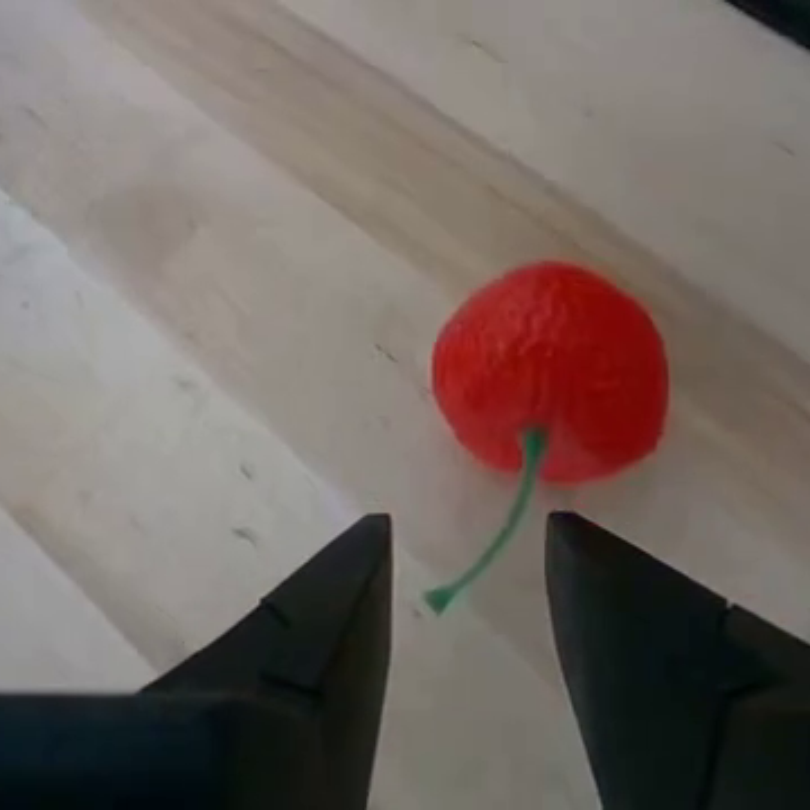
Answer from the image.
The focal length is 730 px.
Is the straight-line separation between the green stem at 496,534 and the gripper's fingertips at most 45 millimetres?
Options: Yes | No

Yes

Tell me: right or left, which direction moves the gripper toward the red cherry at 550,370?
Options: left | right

right

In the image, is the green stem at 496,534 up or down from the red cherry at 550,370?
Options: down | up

down

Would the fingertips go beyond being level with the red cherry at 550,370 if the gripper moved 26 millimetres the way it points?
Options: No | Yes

Yes

